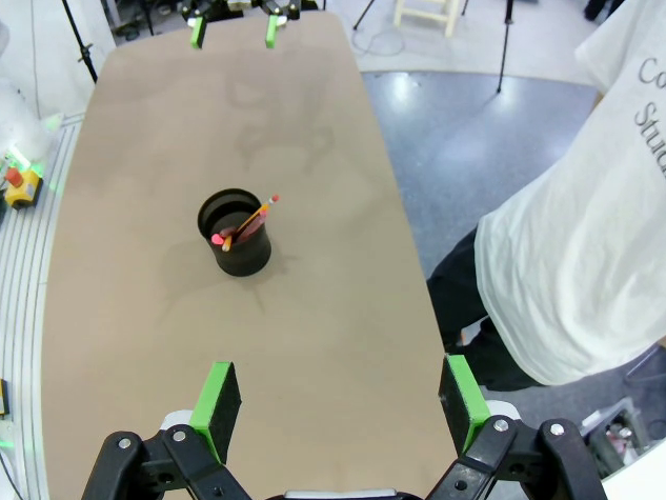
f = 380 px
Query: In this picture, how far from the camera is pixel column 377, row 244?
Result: about 55.8 cm
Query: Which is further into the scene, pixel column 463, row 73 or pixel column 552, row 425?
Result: pixel column 463, row 73
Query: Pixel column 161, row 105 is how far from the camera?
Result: about 67.9 cm
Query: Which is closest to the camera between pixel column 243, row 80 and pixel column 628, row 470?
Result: pixel column 628, row 470
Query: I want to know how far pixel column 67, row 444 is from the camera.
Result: about 39.8 cm
